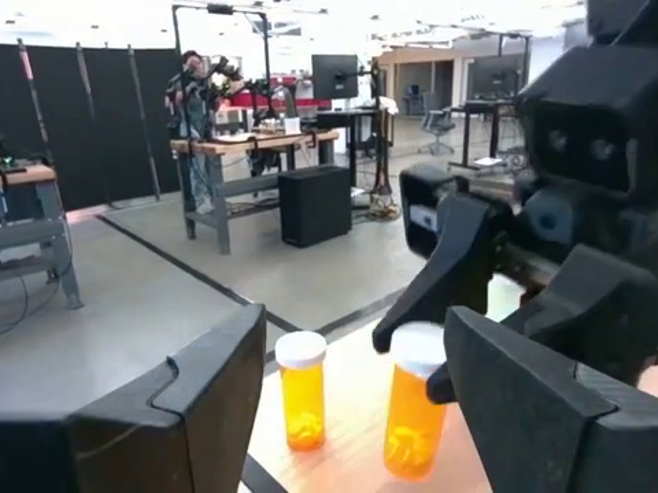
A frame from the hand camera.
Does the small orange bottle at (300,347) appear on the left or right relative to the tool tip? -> Left
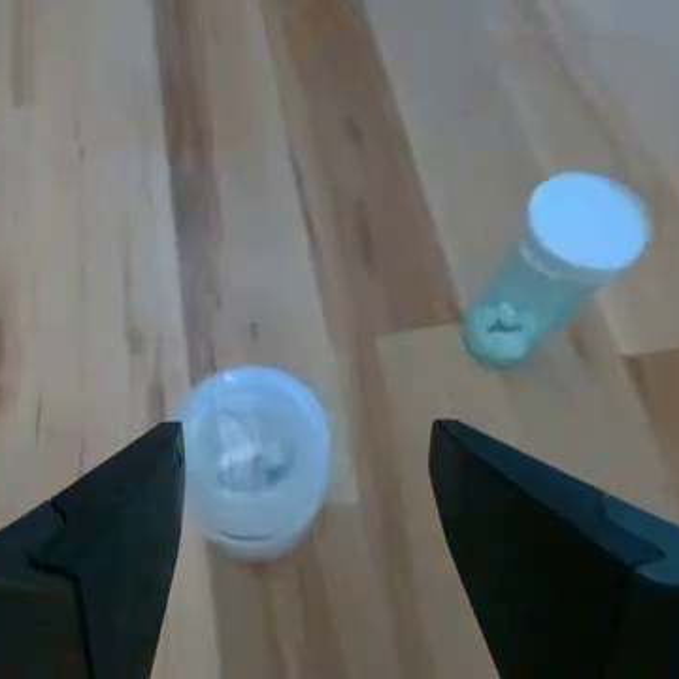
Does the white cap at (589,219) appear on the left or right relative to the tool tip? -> Right
